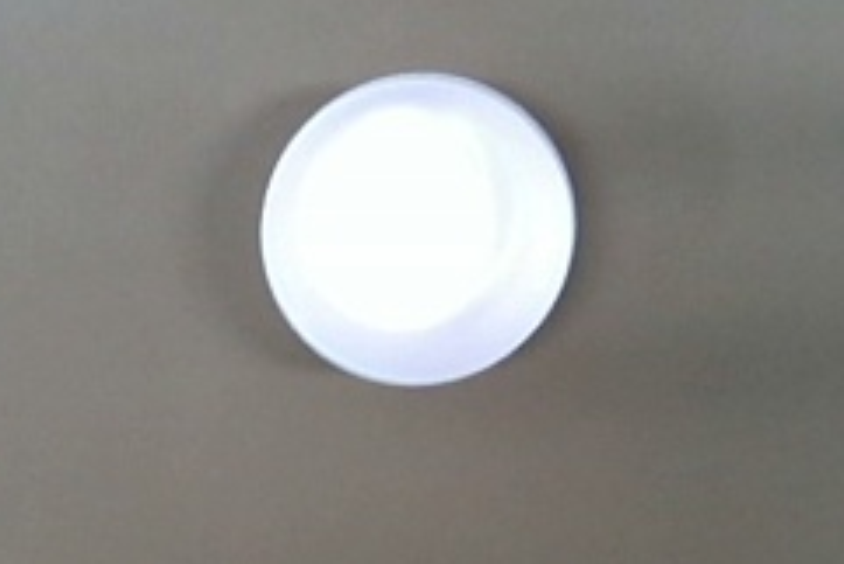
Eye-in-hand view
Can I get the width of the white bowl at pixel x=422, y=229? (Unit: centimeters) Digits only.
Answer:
12.8
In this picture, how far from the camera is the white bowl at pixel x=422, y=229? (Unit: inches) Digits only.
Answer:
22.1
